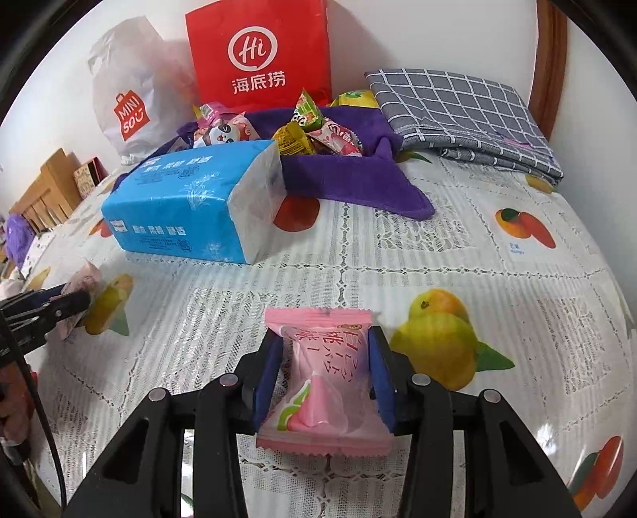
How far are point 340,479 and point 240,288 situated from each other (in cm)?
12.4

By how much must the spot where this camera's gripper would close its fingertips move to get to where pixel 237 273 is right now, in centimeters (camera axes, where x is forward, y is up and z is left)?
(3.0, 3.5, 6.0)

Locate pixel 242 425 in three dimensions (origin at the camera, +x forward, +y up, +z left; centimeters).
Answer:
(6.3, -4.8, 2.5)

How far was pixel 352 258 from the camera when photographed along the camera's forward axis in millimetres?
163

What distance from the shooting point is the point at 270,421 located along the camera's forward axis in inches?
3.07

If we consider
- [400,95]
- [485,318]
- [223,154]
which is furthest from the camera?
[400,95]

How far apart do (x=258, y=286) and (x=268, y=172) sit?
0.280 feet

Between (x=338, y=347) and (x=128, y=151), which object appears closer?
(x=338, y=347)

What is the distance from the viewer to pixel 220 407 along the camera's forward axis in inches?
2.41

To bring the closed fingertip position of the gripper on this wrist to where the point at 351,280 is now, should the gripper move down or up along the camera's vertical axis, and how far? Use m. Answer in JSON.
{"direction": "up", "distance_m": 0.031}

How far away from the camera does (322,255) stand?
16.7 cm

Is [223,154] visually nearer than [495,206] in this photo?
Yes

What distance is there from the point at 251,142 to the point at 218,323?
136 mm

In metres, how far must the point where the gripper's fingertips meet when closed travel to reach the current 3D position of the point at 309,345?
0.031

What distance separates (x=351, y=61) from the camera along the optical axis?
340mm

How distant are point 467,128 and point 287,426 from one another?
0.400 meters

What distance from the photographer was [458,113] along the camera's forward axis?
0.959 feet

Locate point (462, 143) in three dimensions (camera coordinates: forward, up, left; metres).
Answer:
(0.243, 0.161, -0.175)

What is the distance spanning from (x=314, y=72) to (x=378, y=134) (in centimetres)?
18.9

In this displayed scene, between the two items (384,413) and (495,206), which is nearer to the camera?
(384,413)

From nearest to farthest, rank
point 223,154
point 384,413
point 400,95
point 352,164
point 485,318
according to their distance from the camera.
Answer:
point 384,413
point 485,318
point 223,154
point 352,164
point 400,95

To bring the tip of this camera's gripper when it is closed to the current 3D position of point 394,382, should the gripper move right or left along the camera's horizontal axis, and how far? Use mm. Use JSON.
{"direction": "right", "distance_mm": 23}

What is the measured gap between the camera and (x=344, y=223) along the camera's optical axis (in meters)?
0.187

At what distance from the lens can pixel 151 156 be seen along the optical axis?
0.880ft

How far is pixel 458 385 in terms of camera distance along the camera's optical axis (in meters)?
0.102

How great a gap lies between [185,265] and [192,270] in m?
0.011

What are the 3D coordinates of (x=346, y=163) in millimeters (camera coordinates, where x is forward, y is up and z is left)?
(185, 87, -19)
